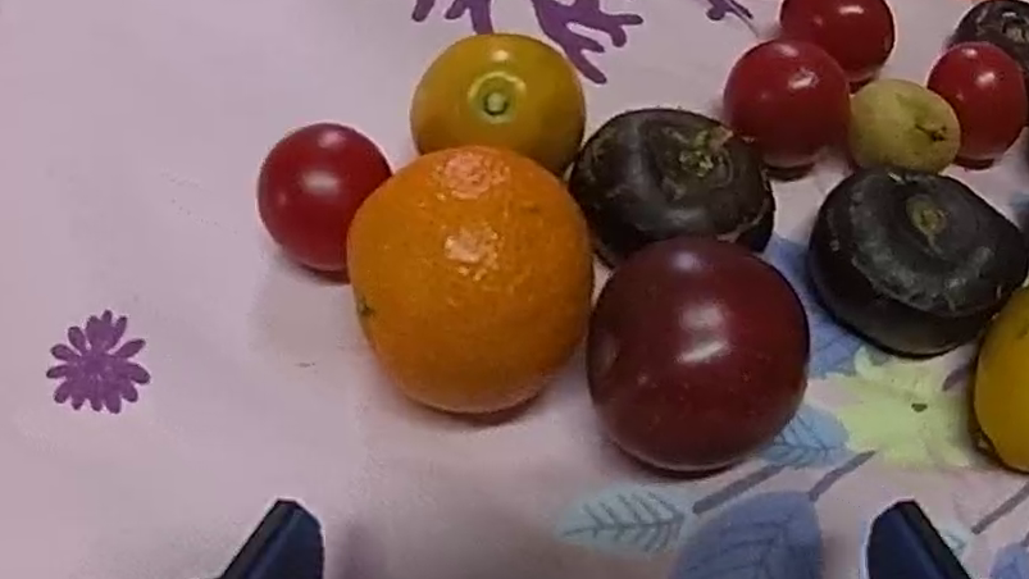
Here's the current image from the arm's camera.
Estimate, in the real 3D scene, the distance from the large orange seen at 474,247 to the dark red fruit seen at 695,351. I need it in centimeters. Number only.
3.8
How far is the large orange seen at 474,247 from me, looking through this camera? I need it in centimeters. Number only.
12.2
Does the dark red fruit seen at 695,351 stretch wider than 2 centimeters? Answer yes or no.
Yes
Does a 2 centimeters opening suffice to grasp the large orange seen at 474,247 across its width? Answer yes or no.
No
